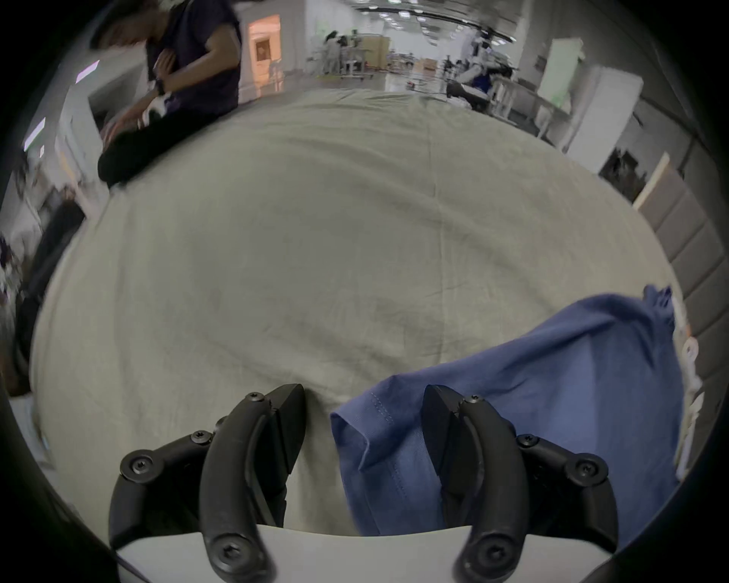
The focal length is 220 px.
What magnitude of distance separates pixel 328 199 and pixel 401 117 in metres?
0.289

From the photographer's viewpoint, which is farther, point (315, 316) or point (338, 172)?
point (338, 172)

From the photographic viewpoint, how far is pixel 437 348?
116 mm

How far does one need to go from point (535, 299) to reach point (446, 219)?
9.7 cm

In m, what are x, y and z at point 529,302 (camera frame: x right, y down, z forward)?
(0.122, 0.007, 0.130)

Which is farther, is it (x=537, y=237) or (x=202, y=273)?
(x=537, y=237)

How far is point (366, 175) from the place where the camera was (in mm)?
189

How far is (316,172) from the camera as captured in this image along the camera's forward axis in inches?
7.52

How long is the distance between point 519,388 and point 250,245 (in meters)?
0.232

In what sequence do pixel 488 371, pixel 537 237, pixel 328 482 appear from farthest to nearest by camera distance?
1. pixel 537 237
2. pixel 488 371
3. pixel 328 482

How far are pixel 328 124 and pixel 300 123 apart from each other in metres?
0.051

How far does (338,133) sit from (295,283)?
0.248 metres

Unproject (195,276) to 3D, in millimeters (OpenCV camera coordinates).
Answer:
(-127, -12, 130)

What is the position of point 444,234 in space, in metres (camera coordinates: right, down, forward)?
(0.061, -0.045, 0.156)

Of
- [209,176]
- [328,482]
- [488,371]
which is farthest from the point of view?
[209,176]

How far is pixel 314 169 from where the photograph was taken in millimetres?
194

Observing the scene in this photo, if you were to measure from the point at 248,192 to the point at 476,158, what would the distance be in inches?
11.39

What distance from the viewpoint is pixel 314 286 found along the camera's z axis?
0.422ft

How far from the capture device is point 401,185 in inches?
7.27

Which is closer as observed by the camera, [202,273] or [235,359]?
[235,359]

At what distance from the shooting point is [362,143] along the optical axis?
0.755 ft

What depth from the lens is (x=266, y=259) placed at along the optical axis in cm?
13.7

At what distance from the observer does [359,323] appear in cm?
11.9
